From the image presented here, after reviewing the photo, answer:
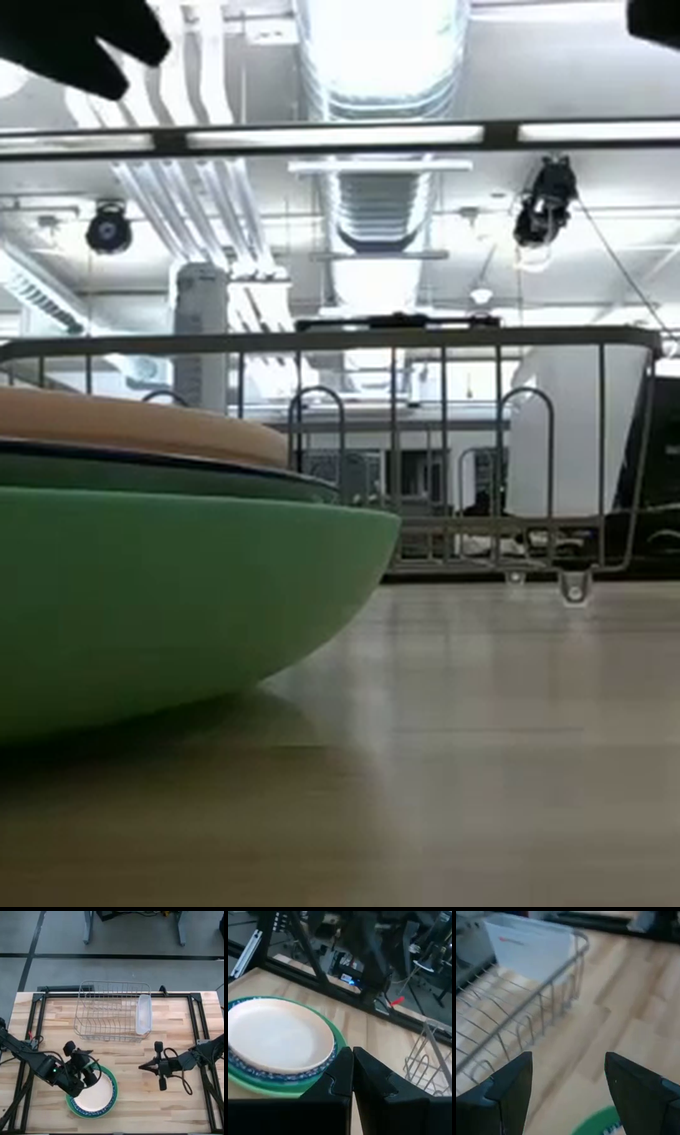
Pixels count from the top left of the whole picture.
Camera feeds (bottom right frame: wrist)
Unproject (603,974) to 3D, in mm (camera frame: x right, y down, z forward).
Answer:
(85, -118, 497)

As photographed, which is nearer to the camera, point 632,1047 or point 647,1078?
point 647,1078

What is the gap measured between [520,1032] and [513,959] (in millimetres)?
151

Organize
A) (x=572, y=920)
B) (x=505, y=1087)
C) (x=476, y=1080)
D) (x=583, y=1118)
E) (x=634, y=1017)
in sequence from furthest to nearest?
(x=572, y=920) > (x=634, y=1017) > (x=476, y=1080) > (x=583, y=1118) > (x=505, y=1087)

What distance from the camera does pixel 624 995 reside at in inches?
17.54

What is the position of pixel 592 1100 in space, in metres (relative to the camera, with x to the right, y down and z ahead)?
(0.036, 0.118, 0.308)

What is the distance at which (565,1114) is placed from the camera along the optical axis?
297 mm

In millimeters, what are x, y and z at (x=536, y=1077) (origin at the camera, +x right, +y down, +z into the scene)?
(-55, 93, 338)

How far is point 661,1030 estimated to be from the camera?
14.96 inches

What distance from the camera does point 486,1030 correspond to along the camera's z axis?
1.342ft

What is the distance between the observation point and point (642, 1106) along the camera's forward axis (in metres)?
0.073

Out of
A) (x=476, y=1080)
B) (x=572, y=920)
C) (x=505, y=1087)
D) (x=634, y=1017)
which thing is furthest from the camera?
(x=572, y=920)

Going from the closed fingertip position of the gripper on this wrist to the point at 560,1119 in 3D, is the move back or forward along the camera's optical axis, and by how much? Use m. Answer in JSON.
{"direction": "forward", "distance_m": 0.184}

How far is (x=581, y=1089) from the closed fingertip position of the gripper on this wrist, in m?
0.227

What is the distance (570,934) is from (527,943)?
0.077m

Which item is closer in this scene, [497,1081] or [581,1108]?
[497,1081]

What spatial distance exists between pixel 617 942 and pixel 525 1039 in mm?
389

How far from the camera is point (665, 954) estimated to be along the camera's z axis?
0.523m

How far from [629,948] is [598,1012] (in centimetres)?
24.8

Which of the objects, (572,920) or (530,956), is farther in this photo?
(572,920)

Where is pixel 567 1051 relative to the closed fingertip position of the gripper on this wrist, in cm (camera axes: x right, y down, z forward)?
(-0.2, 3.1, 25.7)

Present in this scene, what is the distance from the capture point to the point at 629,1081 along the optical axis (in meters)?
0.081

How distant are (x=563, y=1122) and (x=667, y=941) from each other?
0.520 m

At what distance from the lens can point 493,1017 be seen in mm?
431

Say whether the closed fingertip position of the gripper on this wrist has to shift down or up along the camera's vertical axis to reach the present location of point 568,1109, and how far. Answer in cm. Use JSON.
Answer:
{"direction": "down", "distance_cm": 10.9}

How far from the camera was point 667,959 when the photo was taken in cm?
50.9

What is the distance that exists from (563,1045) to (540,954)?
171 mm
